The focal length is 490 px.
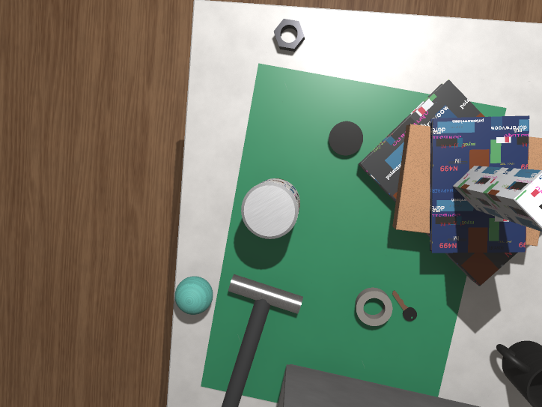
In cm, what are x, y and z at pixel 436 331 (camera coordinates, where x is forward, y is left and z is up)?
(73.1, -25.1, -19.3)

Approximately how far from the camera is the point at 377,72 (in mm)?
702

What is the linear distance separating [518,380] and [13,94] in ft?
5.56

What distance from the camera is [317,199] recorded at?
726 mm

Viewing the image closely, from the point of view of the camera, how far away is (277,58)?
0.71 meters

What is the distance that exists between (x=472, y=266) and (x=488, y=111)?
22.3 cm

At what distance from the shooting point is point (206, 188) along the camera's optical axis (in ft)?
2.43

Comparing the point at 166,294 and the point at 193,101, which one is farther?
the point at 166,294

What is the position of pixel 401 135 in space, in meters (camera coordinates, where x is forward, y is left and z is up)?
(0.672, -0.181, 0.094)

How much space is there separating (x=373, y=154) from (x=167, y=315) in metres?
1.23

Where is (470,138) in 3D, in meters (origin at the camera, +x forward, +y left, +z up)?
(0.624, -0.257, 0.084)

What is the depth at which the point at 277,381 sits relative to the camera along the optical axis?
29.90 inches

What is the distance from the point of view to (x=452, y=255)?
68.2 cm

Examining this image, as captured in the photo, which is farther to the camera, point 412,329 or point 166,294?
point 166,294

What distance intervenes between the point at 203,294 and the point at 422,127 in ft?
1.26

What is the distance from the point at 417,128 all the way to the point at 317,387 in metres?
0.37

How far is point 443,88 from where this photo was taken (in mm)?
661

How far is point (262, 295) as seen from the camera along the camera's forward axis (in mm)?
721

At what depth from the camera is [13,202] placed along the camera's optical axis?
170.9 centimetres
